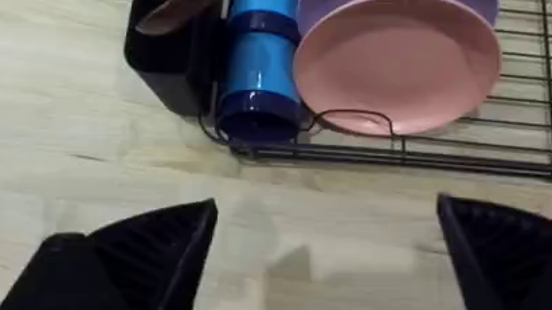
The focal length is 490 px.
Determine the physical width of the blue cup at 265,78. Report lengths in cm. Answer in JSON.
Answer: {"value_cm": 6.1}
